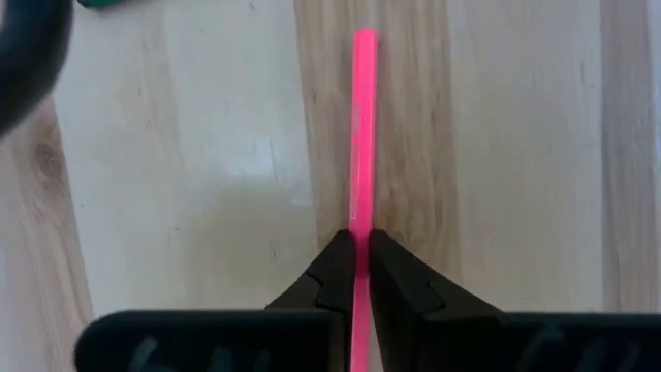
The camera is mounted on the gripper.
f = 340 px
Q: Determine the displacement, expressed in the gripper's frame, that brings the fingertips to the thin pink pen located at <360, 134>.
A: left by 0.2 cm; up by 3.6 cm; forward by 0.6 cm
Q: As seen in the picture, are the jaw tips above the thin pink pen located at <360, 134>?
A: no
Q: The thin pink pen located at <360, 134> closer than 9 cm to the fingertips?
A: yes
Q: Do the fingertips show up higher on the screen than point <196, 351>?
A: yes
